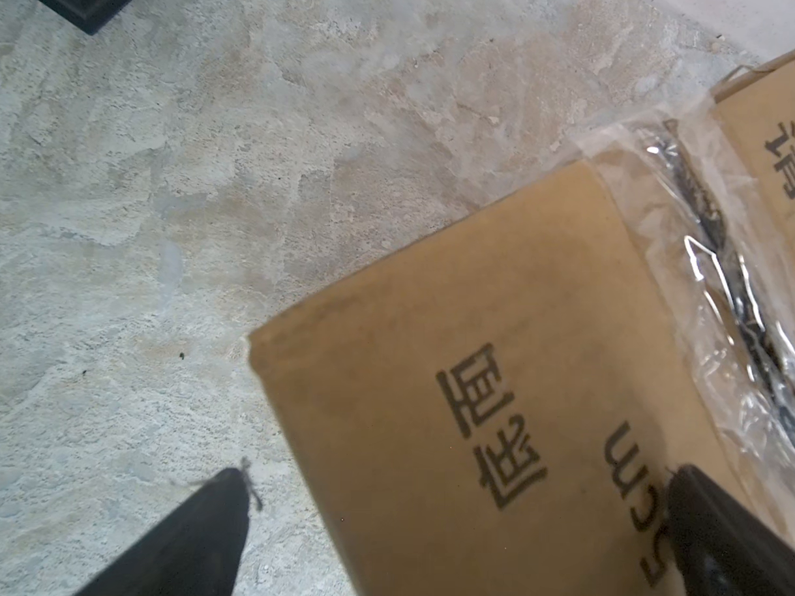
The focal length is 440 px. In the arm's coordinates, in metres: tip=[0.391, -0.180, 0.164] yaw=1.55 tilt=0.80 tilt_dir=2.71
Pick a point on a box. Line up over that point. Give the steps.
Box: pixel (491, 407)
Going straight down, the gripper lands at: (451, 492)
Error right in the image ≈ -0.001 m
Error up in the image ≈ 0.018 m
Image right, in the arm's axes = (cos(yaw), sin(yaw)) = (cos(1.55), sin(1.55)) = (0.021, 1.000)
Image up, in the arm's axes = (-sin(yaw), cos(yaw)) = (-1.000, 0.021)
Move = error right × image right + error up × image up = -0.001 × (0.021, 1.000) + 0.018 × (-1.000, 0.021) = (-0.018, -0.001) m
Target = tip + move = (0.391, -0.180) + (-0.018, -0.001) = (0.373, -0.181) m
Length of the move = √((-0.018)² + (-0.001)²) = 0.018 m
Lined up before moving (within 0.02 m)? 0.018 < 0.02, so yes
